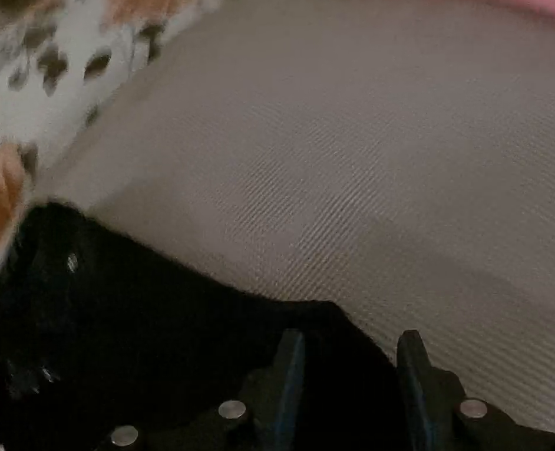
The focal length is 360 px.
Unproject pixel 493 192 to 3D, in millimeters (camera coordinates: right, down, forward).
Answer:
(111, -19, 166)

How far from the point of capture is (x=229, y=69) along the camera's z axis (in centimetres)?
36.0

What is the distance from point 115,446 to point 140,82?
504 millimetres

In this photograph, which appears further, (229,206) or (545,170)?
(229,206)

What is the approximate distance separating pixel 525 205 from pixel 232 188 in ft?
0.604

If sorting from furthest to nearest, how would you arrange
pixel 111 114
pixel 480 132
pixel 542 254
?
1. pixel 111 114
2. pixel 480 132
3. pixel 542 254

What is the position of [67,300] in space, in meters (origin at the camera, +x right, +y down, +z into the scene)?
(-0.146, 0.047, 0.215)

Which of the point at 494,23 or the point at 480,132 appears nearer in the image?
the point at 480,132

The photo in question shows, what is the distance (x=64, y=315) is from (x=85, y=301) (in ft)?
0.065

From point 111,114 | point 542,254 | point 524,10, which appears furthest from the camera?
point 111,114

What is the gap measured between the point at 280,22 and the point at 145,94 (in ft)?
0.623

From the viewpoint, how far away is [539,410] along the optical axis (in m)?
0.105

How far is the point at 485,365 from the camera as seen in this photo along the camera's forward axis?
12.6cm

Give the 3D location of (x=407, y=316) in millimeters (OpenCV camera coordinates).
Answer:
(58, 41, 154)

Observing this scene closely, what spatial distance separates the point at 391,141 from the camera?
0.213 meters

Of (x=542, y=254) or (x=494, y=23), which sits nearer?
(x=542, y=254)

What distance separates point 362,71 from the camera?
264 mm

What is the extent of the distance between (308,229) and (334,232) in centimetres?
1.7

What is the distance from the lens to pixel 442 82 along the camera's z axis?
0.731 ft

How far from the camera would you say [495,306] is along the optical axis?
0.137m

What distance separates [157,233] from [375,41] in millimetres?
240

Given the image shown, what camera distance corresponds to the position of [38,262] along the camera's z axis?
0.765 feet

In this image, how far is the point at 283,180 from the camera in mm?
234
